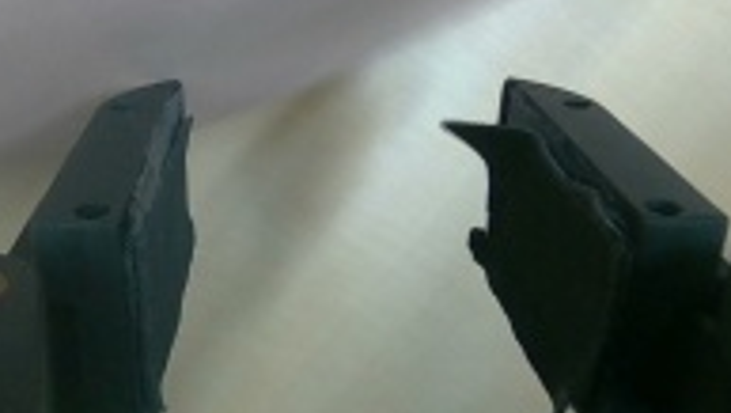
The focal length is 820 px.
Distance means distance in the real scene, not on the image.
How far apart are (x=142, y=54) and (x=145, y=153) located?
43 millimetres

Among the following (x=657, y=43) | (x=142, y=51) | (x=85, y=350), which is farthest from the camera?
(x=657, y=43)

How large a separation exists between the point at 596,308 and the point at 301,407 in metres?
0.076

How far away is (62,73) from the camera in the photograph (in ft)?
0.408

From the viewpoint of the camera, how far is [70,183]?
8.2cm

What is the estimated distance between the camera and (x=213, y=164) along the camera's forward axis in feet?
0.438

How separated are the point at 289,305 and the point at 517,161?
0.056 m

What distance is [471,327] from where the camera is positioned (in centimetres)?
15.2

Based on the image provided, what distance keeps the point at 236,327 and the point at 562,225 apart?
6.9 cm

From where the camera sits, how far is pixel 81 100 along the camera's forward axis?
0.126 metres

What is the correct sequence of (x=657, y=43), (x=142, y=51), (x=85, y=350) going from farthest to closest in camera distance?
(x=657, y=43)
(x=142, y=51)
(x=85, y=350)

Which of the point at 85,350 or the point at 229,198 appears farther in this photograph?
the point at 229,198

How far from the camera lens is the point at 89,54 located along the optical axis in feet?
0.409

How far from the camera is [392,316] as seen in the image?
0.485ft

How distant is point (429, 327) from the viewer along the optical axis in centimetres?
15.0

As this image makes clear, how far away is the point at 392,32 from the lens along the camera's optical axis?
0.136 metres

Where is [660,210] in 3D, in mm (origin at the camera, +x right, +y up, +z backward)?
(28, 0, -83)

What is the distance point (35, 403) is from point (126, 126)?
4.4 cm

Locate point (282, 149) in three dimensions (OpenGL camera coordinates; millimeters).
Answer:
(-14, 10, -136)

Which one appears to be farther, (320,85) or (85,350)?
(320,85)

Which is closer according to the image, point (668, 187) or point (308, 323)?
point (668, 187)

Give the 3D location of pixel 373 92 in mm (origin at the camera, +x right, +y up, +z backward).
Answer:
(1, 19, -137)
